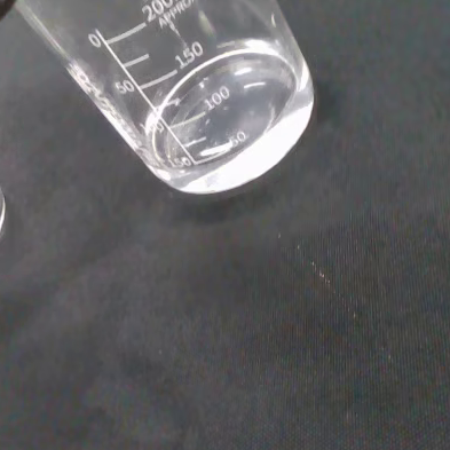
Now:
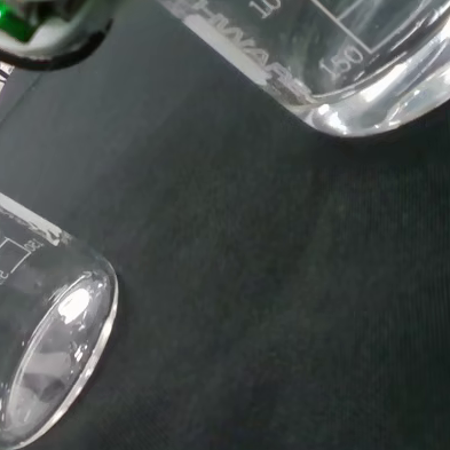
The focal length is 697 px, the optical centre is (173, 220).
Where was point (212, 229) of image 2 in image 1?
[83, 182]
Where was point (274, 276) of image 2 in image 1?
[125, 224]
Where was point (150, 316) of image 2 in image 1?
[33, 229]
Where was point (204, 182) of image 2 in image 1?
[78, 145]
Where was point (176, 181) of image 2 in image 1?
[54, 136]
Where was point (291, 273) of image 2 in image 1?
[137, 225]
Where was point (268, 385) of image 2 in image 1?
[117, 284]
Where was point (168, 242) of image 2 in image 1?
[48, 180]
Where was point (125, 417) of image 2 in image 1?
[13, 289]
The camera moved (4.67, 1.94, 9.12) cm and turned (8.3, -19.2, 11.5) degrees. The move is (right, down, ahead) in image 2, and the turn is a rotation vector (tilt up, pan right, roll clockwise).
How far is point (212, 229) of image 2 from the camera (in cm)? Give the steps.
Match in image 1: (83, 182)
Lens distortion: small
With the camera's turn undone = (83, 182) rotated by (-8.3, 19.2, -11.5) degrees = (323, 279)
Disparity in x = 323 − 212 = 111 px
Pixels from centre = 323 − 173 = 150 px
Depth = (focal length × move right − pixels from centre × move ahead) / disparity = (697 × 4.67 − 150 × 9.12) / 111 = (3254.99 − 1368) / 111 = 1886.99 / 111 = 17.0 cm
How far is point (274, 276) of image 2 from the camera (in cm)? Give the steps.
Match in image 1: (125, 224)
Lens distortion: small
With the camera's turn undone = (125, 224) rotated by (-8.3, 19.2, -11.5) degrees = (375, 314)
Disparity in x = 375 − 274 = 101 px
Pixels from centre = 375 − 173 = 202 px
Depth = (focal length × move right − pixels from centre × move ahead) / disparity = (697 × 4.67 − 202 × 9.12) / 101 = (3254.99 − 1842.24) / 101 = 1412.75 / 101 = 14.0 cm
